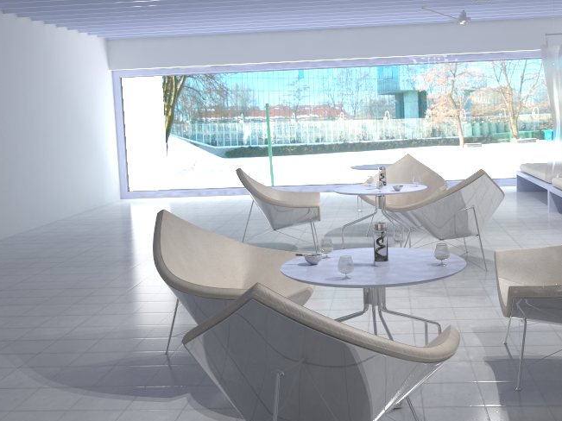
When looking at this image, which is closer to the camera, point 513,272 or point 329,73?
point 513,272

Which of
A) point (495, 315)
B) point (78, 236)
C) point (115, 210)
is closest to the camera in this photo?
point (495, 315)

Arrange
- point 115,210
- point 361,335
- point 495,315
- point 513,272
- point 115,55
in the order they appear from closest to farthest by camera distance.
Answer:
point 361,335
point 513,272
point 495,315
point 115,210
point 115,55

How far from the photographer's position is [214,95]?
13433 millimetres

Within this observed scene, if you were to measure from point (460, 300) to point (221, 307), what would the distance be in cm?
196

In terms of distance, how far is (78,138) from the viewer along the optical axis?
10.6m

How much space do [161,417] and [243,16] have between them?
725 centimetres

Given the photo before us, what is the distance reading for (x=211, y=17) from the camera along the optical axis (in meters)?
9.71

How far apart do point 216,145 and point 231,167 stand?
48 centimetres

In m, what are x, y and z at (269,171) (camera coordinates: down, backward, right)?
(-0.69, -13.47, -0.19)

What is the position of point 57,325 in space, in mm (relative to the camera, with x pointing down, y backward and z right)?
(696, -4740, -1349)

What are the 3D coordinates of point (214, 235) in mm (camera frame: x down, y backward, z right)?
(131, -4120, -353)

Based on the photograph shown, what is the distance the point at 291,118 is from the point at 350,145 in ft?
3.68

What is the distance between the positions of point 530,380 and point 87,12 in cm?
710

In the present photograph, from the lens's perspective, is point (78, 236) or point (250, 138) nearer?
point (78, 236)

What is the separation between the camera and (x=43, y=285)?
5.92 m

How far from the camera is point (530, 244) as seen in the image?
6554 mm

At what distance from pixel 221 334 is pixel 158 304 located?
9.81 ft

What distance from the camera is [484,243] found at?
6.71 meters

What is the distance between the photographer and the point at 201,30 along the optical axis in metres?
11.2

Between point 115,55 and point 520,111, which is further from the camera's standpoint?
point 520,111

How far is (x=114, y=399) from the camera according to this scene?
11.3 ft

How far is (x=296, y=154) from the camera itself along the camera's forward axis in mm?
13368
